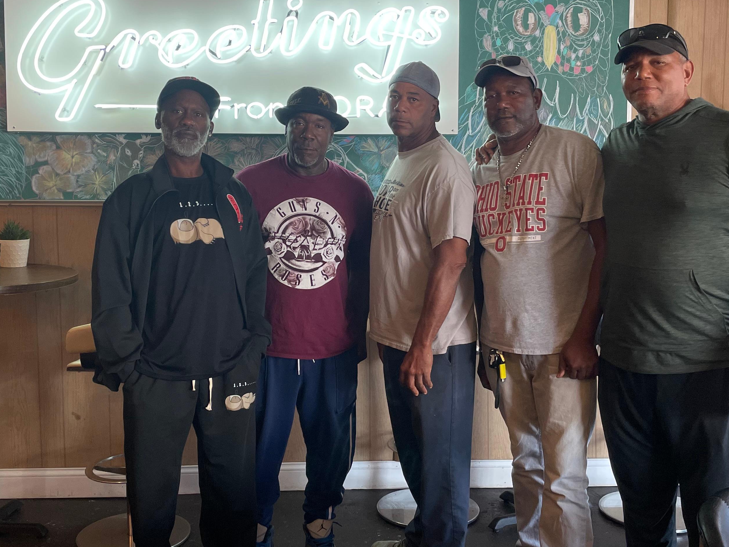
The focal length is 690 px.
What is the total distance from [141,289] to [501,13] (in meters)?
2.13

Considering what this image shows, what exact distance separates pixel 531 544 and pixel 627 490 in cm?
46

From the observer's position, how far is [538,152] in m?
2.15

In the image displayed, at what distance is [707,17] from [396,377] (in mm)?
2376

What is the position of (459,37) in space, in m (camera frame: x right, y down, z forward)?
(0.44, -1.10, 3.20)

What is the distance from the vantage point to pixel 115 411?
3.27 meters

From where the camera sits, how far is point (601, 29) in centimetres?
324

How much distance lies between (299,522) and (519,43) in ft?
7.92

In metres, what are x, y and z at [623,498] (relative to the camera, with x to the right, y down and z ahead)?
(0.79, 0.69, 2.13)

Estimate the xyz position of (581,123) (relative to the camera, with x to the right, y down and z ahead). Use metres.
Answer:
(1.03, -0.72, 3.28)

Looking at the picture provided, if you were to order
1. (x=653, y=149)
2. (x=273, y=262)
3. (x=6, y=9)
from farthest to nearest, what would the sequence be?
(x=6, y=9)
(x=273, y=262)
(x=653, y=149)

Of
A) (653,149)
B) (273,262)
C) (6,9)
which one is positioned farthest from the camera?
(6,9)

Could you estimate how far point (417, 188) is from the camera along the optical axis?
2.22m

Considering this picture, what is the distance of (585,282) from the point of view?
2155mm

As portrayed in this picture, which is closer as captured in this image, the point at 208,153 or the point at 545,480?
the point at 545,480

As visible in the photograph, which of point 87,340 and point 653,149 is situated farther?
point 87,340

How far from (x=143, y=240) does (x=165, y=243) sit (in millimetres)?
66

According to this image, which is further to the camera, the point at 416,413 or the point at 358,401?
the point at 358,401

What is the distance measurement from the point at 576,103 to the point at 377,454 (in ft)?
6.37

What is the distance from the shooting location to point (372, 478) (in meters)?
3.37

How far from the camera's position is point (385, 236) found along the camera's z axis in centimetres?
229

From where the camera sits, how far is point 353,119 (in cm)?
319

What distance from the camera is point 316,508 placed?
262 centimetres
